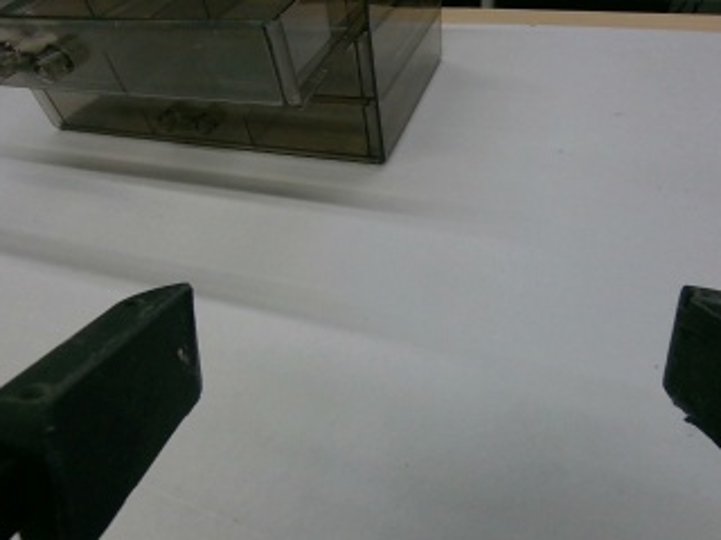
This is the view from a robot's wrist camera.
Query: What is the true 3D distance from the spot at [41, 352] to the spot at [404, 356]?
(a) 14.8cm (b) 41.8cm (c) 24.9cm
Result: (a)
Query: What's the depth to the spot at [404, 356]?
(a) 46.9cm (b) 18.1cm (c) 11.3cm (d) 29.1cm
Result: (b)
Query: Depth-wise, which is further back, the spot at [690, 113] or the spot at [393, 471]?
(a) the spot at [690, 113] (b) the spot at [393, 471]
Result: (a)
Query: how far is it the spot at [269, 133] to the spot at [393, 471]
(a) 19.7cm (b) 9.3cm
Result: (a)
Query: How much farther from the viewer is the spot at [269, 133] than the spot at [41, 352]?
(a) 7.2cm (b) 11.9cm
Result: (a)
